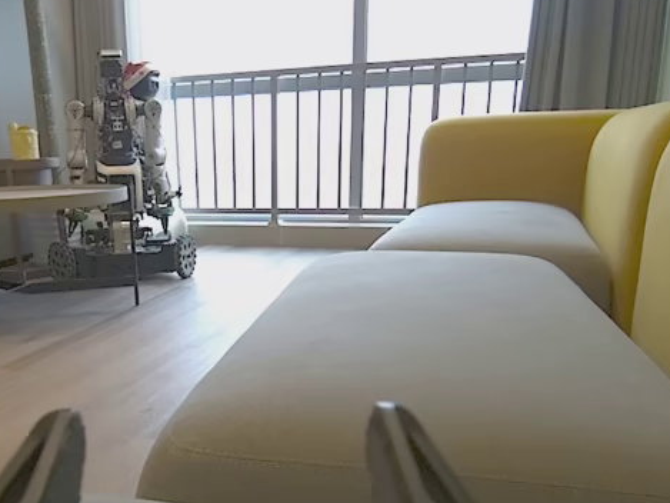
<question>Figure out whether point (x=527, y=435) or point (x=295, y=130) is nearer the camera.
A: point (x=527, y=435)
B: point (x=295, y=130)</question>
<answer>A: point (x=527, y=435)</answer>
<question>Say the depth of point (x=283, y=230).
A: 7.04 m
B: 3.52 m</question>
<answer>B: 3.52 m</answer>
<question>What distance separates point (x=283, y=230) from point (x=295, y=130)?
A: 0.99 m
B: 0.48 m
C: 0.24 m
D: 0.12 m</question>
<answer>B: 0.48 m</answer>
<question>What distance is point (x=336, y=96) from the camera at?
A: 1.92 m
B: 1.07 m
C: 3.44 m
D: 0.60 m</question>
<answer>C: 3.44 m</answer>
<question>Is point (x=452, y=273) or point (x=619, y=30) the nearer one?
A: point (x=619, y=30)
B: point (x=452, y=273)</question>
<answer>B: point (x=452, y=273)</answer>
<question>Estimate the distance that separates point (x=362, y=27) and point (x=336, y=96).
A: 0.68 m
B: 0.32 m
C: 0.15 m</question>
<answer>B: 0.32 m</answer>
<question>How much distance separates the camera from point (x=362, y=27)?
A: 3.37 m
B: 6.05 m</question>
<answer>A: 3.37 m</answer>
